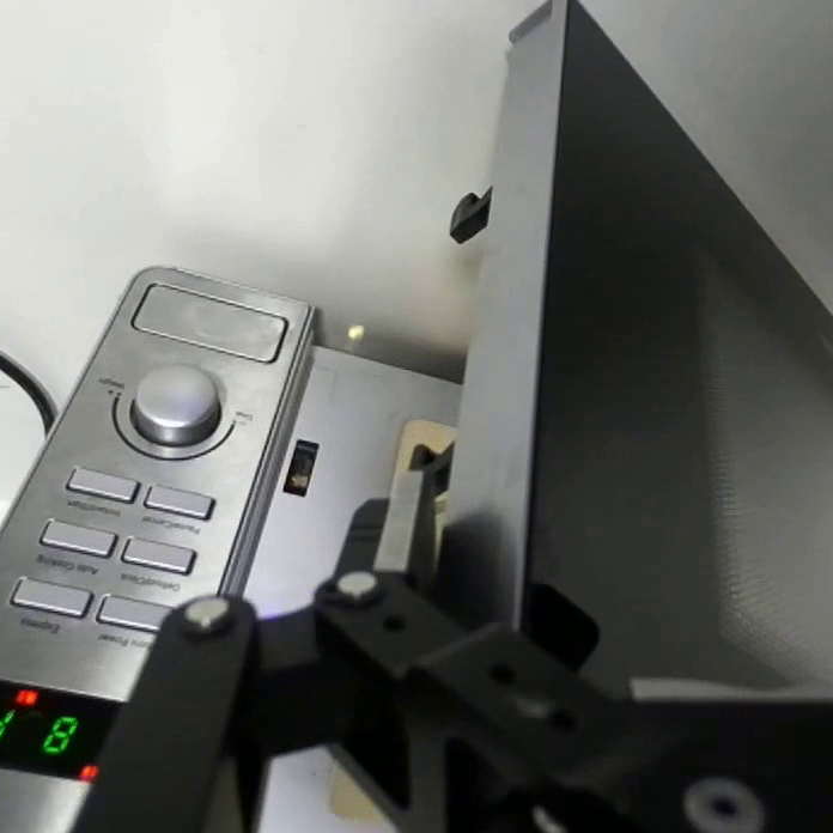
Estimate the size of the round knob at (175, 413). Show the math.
Real size ≈ 3.3 cm
Opposite edges: (175, 365), (175, 445)
Size in the image = 445 − 365 = 80 px
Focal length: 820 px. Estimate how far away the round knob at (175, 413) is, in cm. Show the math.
Distance = focal length × real size / size in the image = 820 × 3.3 / 80 = 33.8 cm
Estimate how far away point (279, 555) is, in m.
0.333
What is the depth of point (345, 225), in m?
0.356
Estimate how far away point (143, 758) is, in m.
0.083
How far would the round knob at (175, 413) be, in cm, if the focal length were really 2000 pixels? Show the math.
Distance = focal length × real size / size in the image = 2000 × 3.3 / 80 = 82.5 cm
